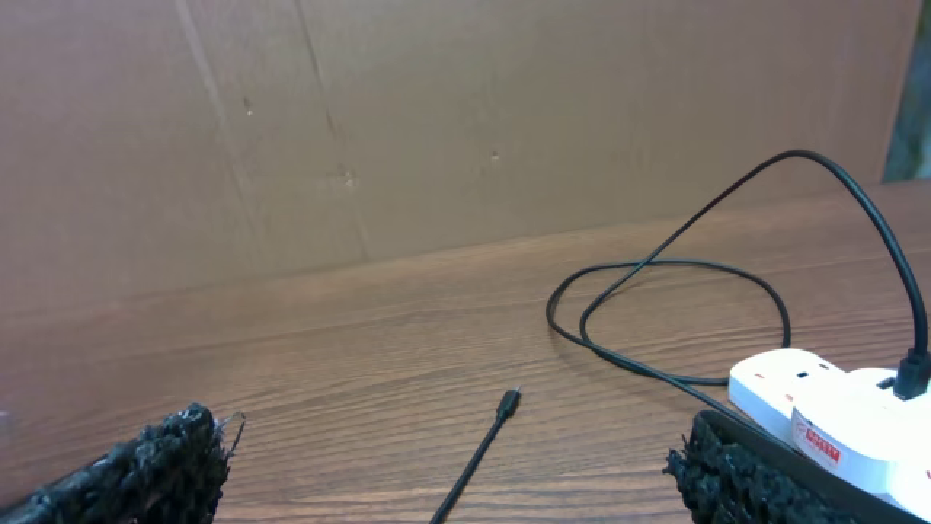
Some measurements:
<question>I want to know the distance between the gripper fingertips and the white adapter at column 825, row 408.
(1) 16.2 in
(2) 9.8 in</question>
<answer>2</answer>
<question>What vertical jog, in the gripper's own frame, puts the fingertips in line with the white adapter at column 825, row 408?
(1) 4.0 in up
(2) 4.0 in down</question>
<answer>2</answer>
